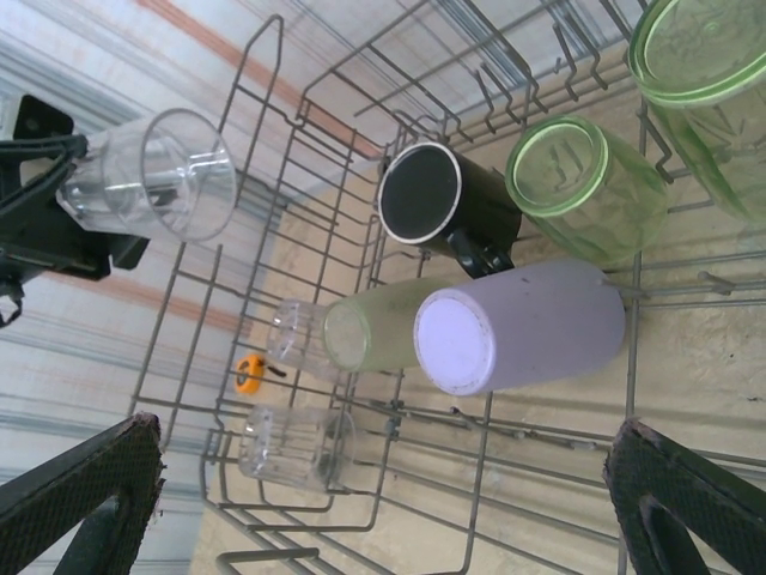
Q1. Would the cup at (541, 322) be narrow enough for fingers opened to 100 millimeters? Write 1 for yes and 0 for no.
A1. 1

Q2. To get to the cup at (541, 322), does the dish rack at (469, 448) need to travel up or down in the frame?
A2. Up.

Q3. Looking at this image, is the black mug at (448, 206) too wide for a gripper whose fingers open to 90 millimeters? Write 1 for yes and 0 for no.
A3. 0

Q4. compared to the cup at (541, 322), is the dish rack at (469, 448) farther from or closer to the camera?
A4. Farther.

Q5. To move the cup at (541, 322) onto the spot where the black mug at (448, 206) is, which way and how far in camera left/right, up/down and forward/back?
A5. 41 millimeters left, 78 millimeters up, 78 millimeters forward.

